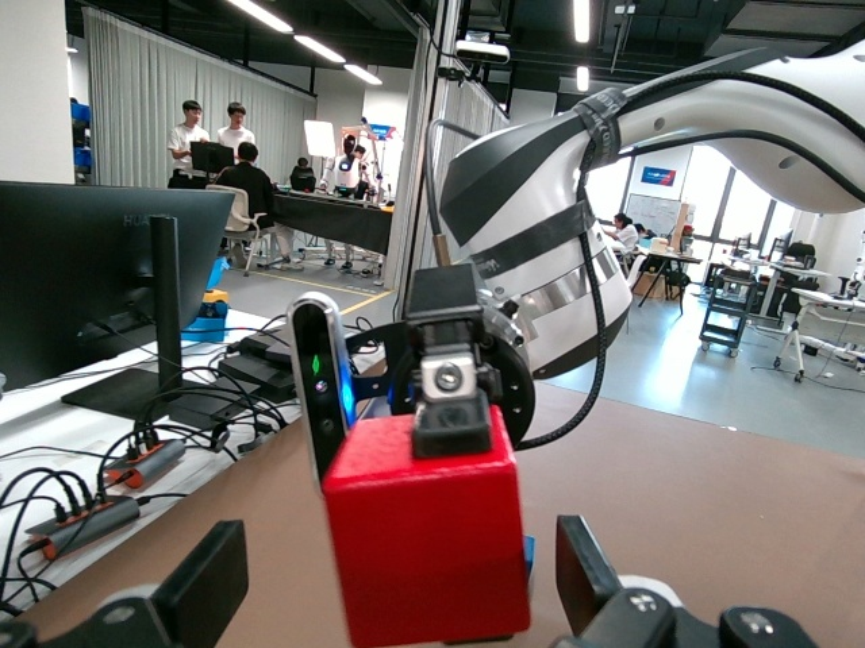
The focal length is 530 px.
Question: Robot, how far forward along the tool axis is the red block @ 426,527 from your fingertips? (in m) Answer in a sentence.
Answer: Ignoring sideways offset, the red block @ 426,527 is ahead of the fingertips along the tool axis by 0.017 meters.

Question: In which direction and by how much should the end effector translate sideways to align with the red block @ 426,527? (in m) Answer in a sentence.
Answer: To be in line with the red block @ 426,527, the fingertips should slide 0.007 meters to the right.

